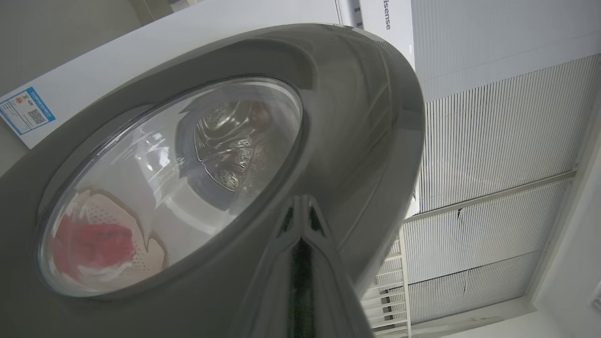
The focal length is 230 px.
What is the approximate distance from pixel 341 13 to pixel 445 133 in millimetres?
1520

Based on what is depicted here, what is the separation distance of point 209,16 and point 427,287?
2.88 meters

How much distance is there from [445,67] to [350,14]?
1.33 metres

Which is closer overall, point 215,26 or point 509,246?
point 215,26

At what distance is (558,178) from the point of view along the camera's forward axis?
1807 millimetres

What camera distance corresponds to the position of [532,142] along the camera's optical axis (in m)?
1.64

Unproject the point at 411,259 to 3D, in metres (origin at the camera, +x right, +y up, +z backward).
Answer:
(1.037, -0.735, -2.154)

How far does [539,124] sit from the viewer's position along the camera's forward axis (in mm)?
1579

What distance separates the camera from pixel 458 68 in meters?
1.37

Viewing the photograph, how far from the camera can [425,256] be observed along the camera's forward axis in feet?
7.10

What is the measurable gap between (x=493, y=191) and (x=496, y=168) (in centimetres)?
22.9

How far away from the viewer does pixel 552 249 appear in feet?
7.02

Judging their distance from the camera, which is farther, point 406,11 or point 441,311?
point 441,311

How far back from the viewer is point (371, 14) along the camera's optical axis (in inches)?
15.33

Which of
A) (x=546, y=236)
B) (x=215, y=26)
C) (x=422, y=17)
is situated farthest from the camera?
(x=546, y=236)

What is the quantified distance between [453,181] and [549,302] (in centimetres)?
197.7

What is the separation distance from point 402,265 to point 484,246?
905mm

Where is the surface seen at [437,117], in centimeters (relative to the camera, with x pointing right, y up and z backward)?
(90.0, 43.0, -150.2)

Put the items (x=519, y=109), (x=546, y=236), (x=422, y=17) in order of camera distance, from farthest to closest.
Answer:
(x=546, y=236) → (x=519, y=109) → (x=422, y=17)

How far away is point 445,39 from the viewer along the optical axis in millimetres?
1294

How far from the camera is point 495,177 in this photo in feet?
5.82

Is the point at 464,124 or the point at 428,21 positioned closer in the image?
the point at 428,21

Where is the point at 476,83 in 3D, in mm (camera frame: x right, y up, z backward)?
(1116, 633, -1423)
